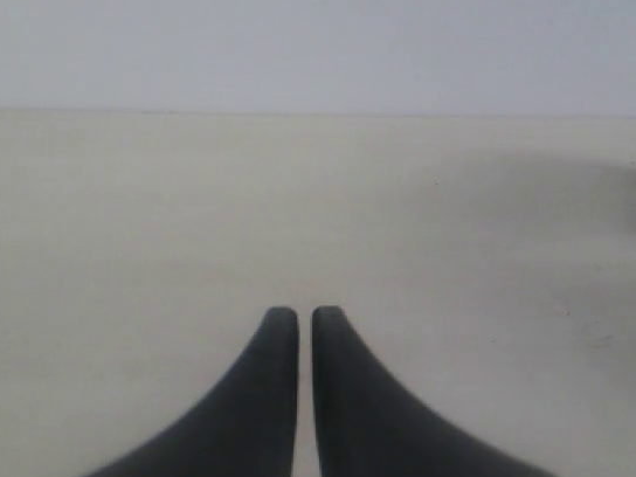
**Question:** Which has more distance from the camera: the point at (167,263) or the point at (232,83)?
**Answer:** the point at (232,83)

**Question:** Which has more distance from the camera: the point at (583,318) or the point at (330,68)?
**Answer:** the point at (330,68)

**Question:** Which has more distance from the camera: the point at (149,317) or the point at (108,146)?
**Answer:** the point at (108,146)

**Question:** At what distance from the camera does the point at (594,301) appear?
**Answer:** 410 millimeters

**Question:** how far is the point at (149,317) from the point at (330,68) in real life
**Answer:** 378 millimeters

